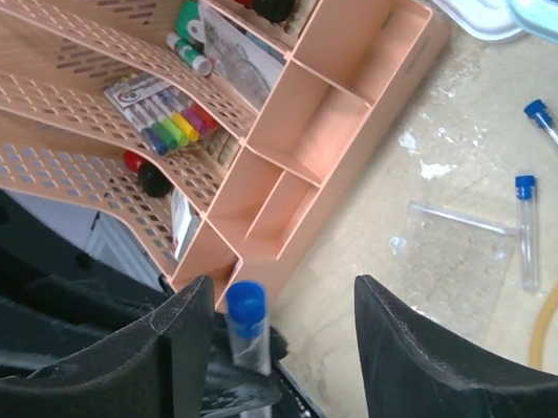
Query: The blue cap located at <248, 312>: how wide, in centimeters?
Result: 1.2 cm.
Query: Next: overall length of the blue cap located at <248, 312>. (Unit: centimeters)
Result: 1.9 cm.
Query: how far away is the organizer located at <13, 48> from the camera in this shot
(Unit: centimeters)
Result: 45.8 cm.
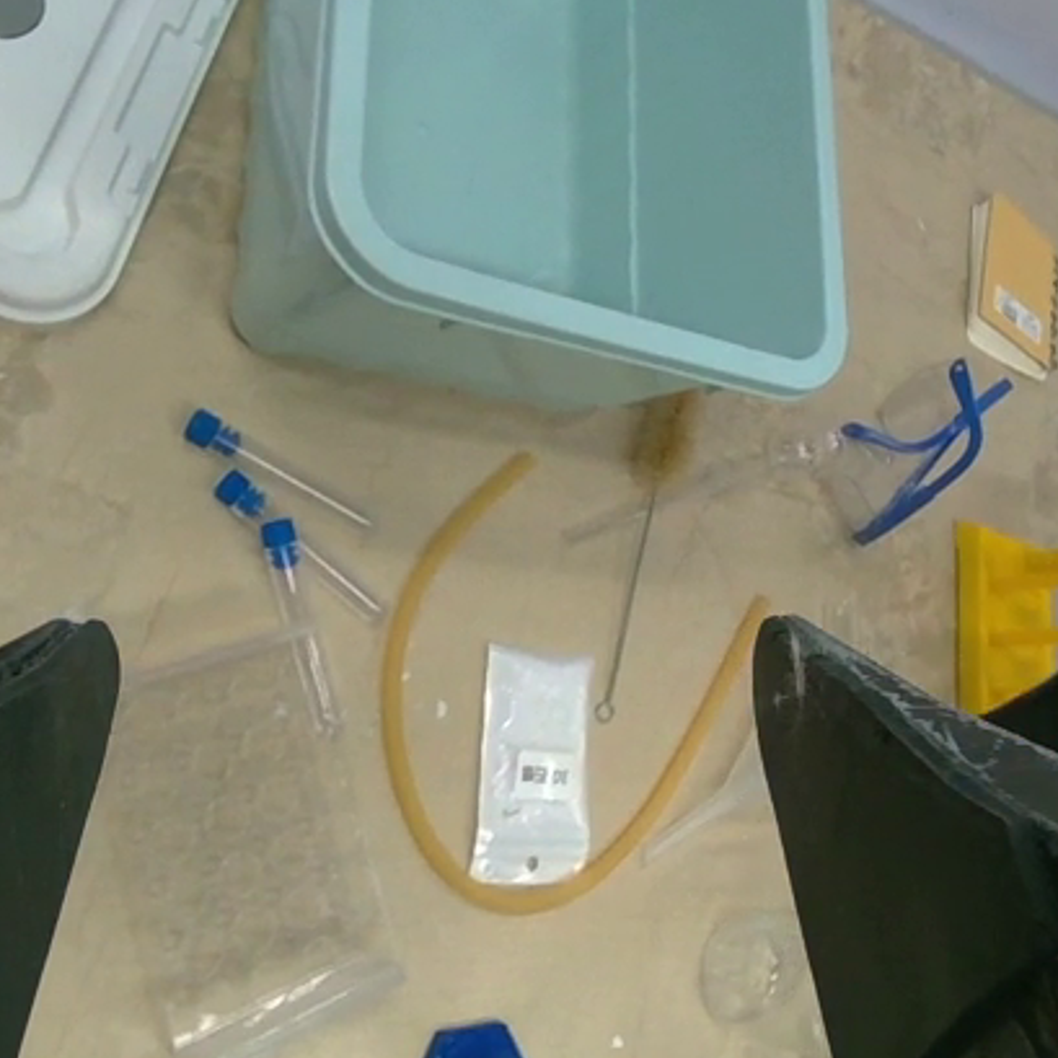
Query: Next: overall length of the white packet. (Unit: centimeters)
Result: 9.4 cm.
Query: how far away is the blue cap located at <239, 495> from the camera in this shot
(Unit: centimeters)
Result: 41.8 cm.
